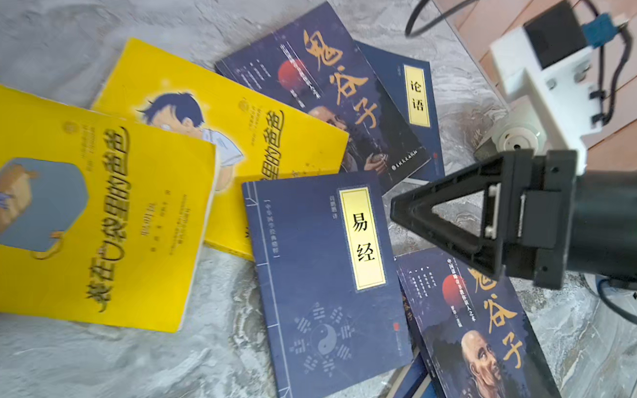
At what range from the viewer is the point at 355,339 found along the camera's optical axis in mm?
289

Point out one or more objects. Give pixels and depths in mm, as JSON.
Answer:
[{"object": "yellow label", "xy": [364, 239], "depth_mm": 316}]

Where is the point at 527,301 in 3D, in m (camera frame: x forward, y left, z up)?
(0.370, -0.265, -0.122)

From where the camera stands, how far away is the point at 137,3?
1.281 ft

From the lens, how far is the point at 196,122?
1.046 ft

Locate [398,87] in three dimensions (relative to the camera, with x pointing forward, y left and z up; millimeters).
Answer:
(434, -108, 137)

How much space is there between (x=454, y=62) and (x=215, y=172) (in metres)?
0.416

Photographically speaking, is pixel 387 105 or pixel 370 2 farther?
pixel 370 2

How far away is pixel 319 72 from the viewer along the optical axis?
1.242 ft

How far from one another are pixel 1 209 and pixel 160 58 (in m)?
0.162

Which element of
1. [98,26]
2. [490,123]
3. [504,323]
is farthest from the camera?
[490,123]

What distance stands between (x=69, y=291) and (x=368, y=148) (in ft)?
0.904

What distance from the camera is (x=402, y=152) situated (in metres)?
0.368

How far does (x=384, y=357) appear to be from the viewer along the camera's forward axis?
0.955ft

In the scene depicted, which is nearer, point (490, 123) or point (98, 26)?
point (98, 26)

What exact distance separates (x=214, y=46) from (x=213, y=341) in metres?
0.290

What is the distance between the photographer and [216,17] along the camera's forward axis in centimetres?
41.1

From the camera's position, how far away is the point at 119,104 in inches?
12.13
